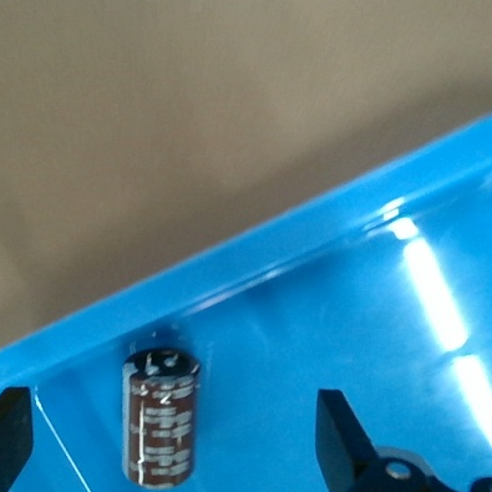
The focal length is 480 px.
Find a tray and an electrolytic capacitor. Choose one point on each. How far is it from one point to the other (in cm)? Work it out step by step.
Tray: at (326, 340), depth ≈ 19.0 cm
Electrolytic capacitor: at (163, 416), depth ≈ 18.2 cm
Gap across the image ≈ 6.9 cm
Depth gap = 19.0 - 18.2 = 0.8 cm
Total distance = sqrt(gap across the image^2 + depth gap^2) = sqrt(6.9^2 + 0.8^2) = 6.9 cm
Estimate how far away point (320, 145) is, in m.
0.179
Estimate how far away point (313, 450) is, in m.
0.202
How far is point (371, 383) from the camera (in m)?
0.191
